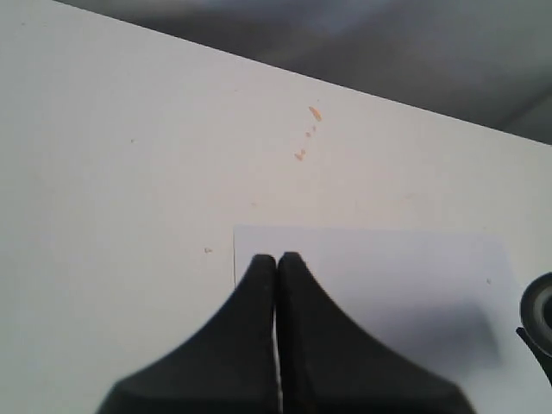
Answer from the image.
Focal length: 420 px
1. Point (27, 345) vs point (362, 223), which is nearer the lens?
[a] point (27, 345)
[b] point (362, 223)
a
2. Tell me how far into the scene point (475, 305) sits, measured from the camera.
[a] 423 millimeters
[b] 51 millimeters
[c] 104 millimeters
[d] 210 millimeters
a
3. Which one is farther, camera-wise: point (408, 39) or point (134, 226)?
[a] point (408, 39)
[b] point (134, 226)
a
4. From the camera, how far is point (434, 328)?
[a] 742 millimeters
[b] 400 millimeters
b
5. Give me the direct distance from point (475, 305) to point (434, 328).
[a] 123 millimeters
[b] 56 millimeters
b
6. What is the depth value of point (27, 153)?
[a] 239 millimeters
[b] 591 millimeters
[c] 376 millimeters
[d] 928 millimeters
c
